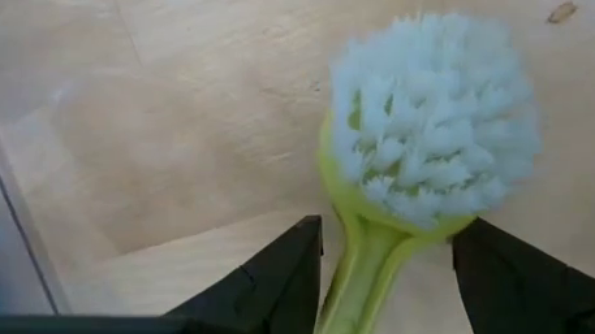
(1) Of the two, the surface at (149, 46) and the yellow-green brush near (431, 117), which one is farther back?
Solution: The surface at (149, 46).
(2) distance from camera to the surface at (158, 251)?
Solution: Roughly 0.131 meters.
(3) If you measured from the camera, would the surface at (145, 286) or the surface at (413, 113) be closer?
Solution: The surface at (413, 113).
(4) Need depth of the surface at (96, 3) from the camera.
Solution: Roughly 0.116 meters.
(5) In this image, is the surface at (147, 312) over 0.3 meters away from the camera? Yes or no?
Solution: No.
(6) Any idea how far the surface at (96, 281) is from the yellow-green brush near (431, 117)?
Solution: Roughly 0.113 meters.
(7) What's the range from the camera to the surface at (96, 281)?
Solution: Roughly 0.138 meters.
